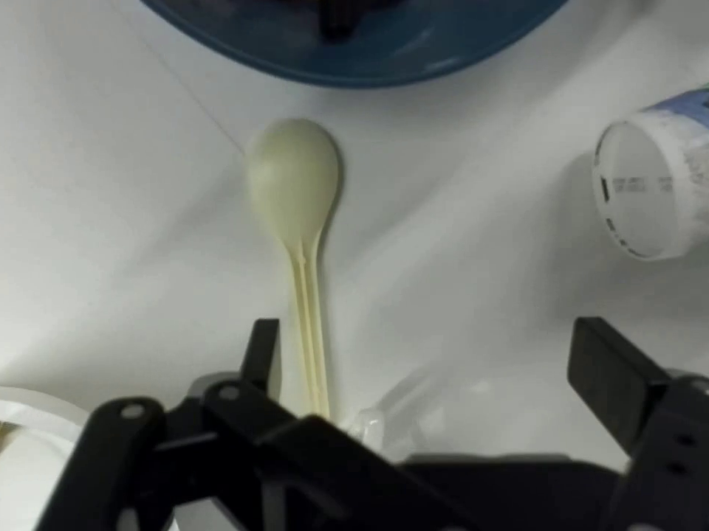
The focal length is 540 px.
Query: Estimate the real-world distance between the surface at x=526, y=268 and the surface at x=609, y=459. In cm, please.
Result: Roughly 14.5 cm.
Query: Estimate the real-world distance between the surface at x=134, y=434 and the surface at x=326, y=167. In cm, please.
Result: Roughly 14.5 cm.
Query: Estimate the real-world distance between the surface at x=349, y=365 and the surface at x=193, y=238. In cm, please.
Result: Roughly 9.6 cm.
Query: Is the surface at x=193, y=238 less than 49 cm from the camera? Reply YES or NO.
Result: YES
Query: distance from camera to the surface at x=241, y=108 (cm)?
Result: I'd say 20.8 cm.
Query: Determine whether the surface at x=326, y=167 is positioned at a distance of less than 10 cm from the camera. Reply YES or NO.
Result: NO
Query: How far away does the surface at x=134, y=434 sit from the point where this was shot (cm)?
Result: Looks like 9.8 cm.
